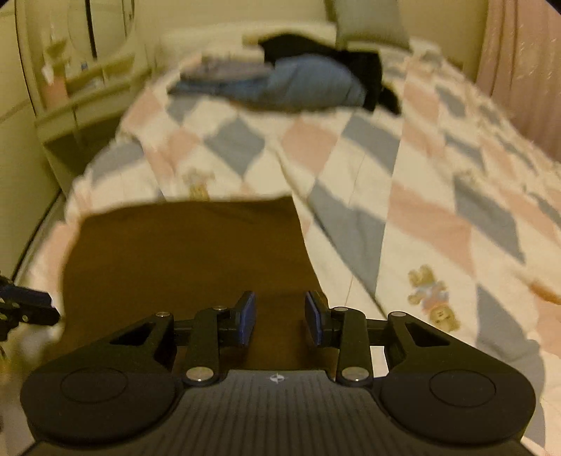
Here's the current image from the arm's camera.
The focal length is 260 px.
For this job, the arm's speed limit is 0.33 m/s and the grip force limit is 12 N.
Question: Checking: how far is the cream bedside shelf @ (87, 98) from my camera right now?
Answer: 0.780 metres

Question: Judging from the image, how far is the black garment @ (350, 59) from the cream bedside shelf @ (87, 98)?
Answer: 1.071 metres

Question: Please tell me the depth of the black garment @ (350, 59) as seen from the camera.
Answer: 0.577 metres

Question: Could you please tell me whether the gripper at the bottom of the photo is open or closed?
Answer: Partly open

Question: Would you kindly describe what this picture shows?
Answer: A black gripper is in front of a dark piece of cloth on a bed with a patterned sheet, with more clothes piled farther back and pale furniture at the left.

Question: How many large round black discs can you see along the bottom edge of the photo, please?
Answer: There are two large round black discs.

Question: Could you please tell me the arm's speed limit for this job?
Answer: 0.33 m/s

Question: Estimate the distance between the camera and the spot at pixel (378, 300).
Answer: 0.235 metres

